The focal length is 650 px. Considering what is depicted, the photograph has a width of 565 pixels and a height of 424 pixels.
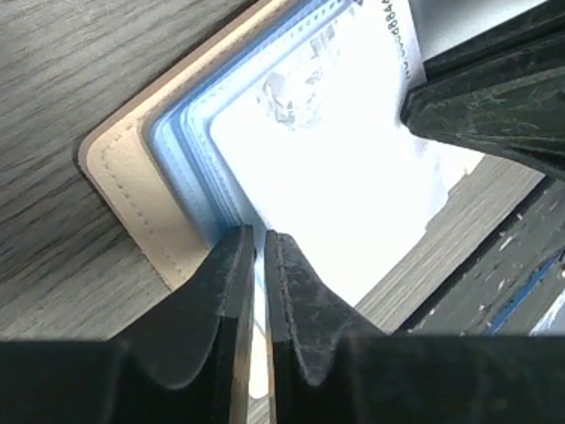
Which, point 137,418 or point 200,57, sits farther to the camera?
point 200,57

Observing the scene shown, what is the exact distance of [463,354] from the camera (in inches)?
1.35

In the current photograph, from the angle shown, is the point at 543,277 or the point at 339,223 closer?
the point at 339,223

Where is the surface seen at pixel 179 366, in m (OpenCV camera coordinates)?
(-0.011, 0.017, 0.072)

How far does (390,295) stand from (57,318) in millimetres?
137

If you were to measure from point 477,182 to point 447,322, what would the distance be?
2.81 inches

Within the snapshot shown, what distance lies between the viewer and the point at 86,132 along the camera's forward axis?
0.116 metres

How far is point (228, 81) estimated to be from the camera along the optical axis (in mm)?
125

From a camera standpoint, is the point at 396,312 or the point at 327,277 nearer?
the point at 327,277

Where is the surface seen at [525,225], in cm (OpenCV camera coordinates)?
(11.5, 0.6, 31.2)

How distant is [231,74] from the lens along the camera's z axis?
12.5 cm

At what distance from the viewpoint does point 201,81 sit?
0.411ft

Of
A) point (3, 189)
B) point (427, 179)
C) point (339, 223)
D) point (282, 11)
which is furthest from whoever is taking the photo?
point (427, 179)

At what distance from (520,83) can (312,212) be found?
0.056m

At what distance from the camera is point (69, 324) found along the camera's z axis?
13.3 cm

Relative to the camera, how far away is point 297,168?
0.486ft

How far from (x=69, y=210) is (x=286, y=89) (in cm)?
5.0

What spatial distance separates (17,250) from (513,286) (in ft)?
0.907

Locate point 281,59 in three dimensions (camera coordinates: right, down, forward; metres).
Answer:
(0.000, -0.031, 0.131)

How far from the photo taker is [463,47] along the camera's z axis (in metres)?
0.154

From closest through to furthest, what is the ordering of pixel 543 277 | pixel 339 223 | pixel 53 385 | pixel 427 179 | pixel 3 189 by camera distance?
1. pixel 53 385
2. pixel 3 189
3. pixel 339 223
4. pixel 427 179
5. pixel 543 277

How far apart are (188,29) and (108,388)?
3.78 inches

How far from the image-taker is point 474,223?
267mm
